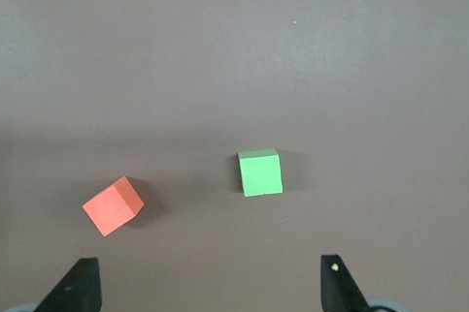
Prompt: How wide is the orange block, for grasping purposes?
Response: The true width of the orange block is 7.9 cm.

Prompt: Tell me the distance from the camera to the green cube.
Response: The depth of the green cube is 56.5 cm.

Prompt: From this vantage point, how far off is the orange block?
Response: Relative to the camera, the orange block sits at a depth of 58.0 cm.

